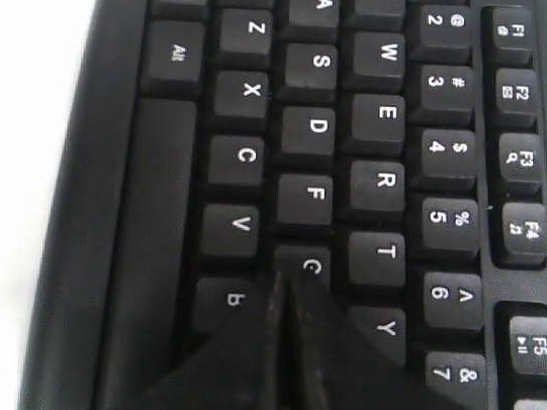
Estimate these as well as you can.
How far would I have to move to get from the surface at column 124, row 191 to the surface at column 293, row 49 in a straight line in millimeters?
61 mm

distance from camera to the surface at column 388, row 346 in millimeters?
122 mm

In the actual world, the surface at column 297, row 138 is how far from the surface at column 438, row 378 in millimeters?
69 mm

Depth reading at the surface at column 438, row 378 in millimeters?
120 mm

In this picture, how far from the camera is the surface at column 293, row 49 in millimeters?
140 mm

What's the depth of the surface at column 124, row 191 in this frame in millimeters?
134 mm

If you measured straight from the surface at column 401, row 197 to the surface at column 388, row 346 with a ruler, what would you get in millimeters?
38 mm

